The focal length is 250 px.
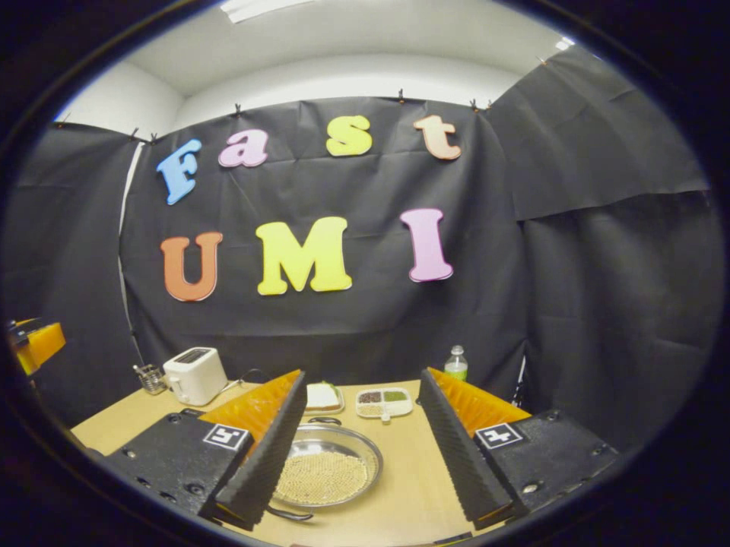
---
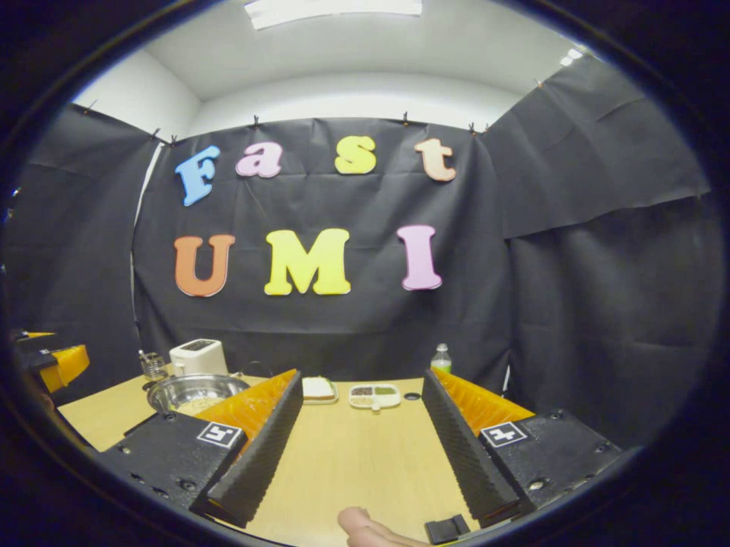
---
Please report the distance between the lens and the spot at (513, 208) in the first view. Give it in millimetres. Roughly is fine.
877 mm, roughly.

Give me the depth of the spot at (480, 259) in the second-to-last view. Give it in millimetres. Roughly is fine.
883 mm.

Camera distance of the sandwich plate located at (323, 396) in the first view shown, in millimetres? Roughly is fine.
Around 627 mm.

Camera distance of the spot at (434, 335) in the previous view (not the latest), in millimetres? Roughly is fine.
Around 874 mm.

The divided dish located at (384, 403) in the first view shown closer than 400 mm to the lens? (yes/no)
no

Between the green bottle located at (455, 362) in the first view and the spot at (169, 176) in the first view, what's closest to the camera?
The nearer one is the green bottle located at (455, 362) in the first view.

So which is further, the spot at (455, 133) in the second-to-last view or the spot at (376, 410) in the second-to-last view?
The spot at (455, 133) in the second-to-last view, I'd say.

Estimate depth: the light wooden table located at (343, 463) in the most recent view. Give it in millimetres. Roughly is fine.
I'd estimate 353 mm.

